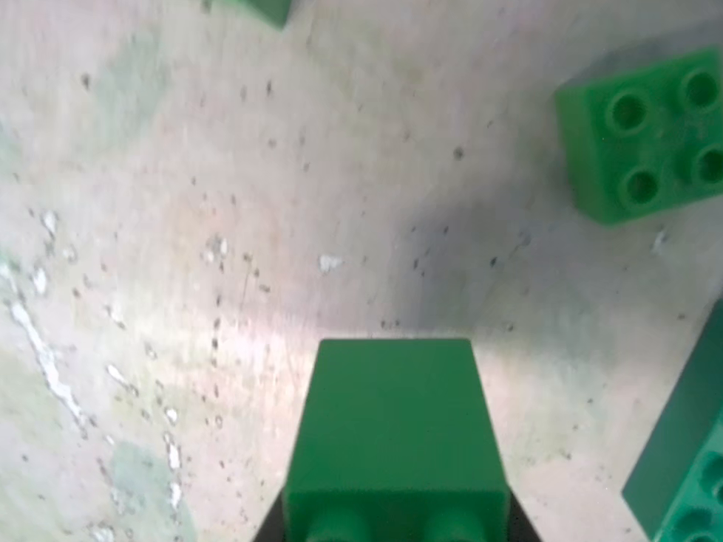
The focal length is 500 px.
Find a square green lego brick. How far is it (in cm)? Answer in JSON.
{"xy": [645, 133], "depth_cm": 11.3}
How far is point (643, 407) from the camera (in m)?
0.146
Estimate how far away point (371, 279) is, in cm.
13.9
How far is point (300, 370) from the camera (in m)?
0.144
